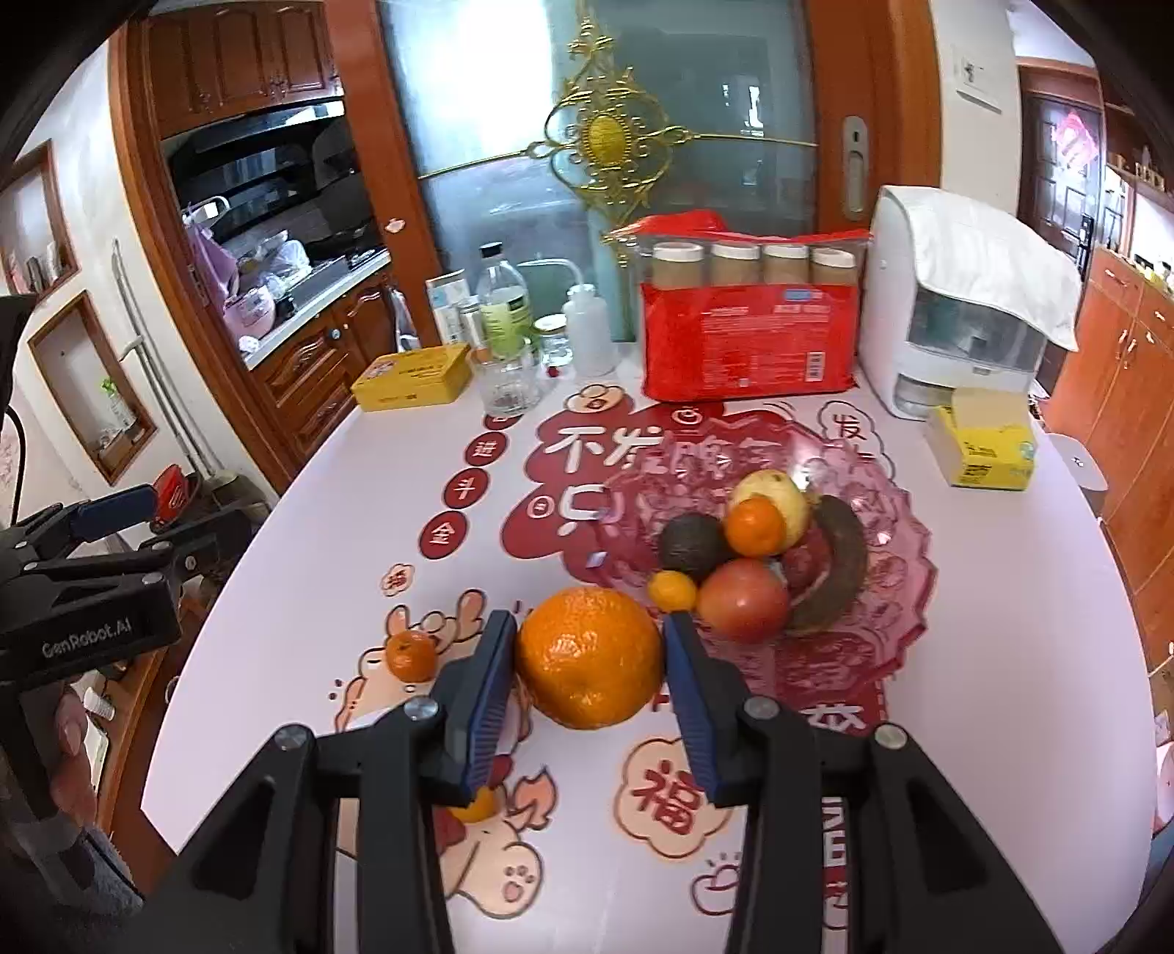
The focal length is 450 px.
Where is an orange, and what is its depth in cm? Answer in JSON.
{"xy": [588, 657], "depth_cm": 10.2}
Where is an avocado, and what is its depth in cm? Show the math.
Pixel: (690, 544)
Opposite edges: (663, 568), (721, 524)
Apparent size = √((721 − 663)² + (568 − 524)²) = 73 px
Real size ≈ 5.6 cm
Depth = focal length × real size / apparent size = 450 × 5.6 / 73 = 34.5 cm
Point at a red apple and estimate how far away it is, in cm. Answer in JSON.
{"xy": [743, 601], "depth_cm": 29.1}
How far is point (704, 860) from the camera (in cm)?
22.1
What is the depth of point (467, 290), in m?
0.66
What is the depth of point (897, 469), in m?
0.43
